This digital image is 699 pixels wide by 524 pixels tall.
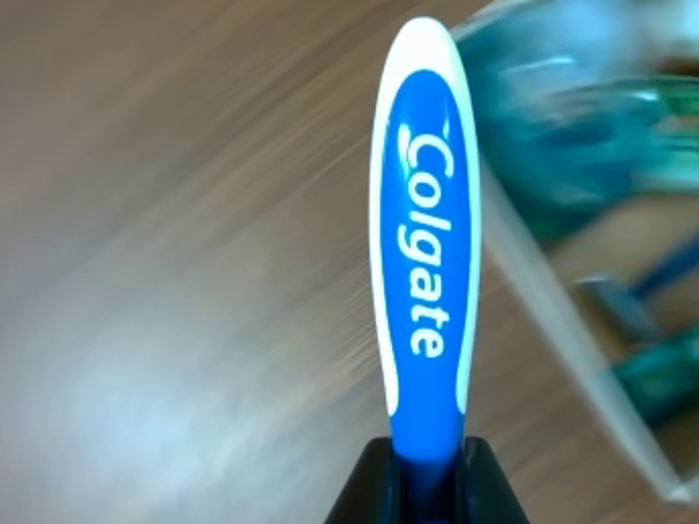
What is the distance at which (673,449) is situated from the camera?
0.30 m

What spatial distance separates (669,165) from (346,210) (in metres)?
0.16

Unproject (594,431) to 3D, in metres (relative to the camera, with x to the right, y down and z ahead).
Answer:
(0.120, 0.083, 0.313)

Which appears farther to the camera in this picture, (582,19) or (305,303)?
(305,303)

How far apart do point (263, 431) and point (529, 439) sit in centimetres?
13.5

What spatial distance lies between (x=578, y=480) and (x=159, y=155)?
0.28 m

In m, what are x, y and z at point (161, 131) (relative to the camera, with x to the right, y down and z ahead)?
(-0.102, -0.073, 0.377)

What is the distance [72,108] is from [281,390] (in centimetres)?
20.0

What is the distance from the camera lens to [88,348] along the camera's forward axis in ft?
1.23

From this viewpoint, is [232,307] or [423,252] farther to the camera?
[232,307]

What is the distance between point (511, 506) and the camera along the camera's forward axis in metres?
0.07

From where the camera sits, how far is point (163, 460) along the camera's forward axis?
1.182 ft

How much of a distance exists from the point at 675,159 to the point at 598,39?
152 mm

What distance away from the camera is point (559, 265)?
1.054 feet

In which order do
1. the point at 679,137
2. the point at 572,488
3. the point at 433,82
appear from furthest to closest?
the point at 572,488 → the point at 679,137 → the point at 433,82

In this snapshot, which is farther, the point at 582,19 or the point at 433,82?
the point at 582,19

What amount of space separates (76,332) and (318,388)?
0.450 feet

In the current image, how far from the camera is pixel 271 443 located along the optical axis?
0.35 meters

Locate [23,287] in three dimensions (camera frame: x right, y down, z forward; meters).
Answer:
(-0.177, 0.014, 0.387)

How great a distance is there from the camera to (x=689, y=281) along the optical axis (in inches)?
12.09

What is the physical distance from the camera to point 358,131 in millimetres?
352

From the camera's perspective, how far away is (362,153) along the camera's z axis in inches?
13.80

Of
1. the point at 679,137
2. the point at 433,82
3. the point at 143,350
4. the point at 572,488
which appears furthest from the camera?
the point at 143,350
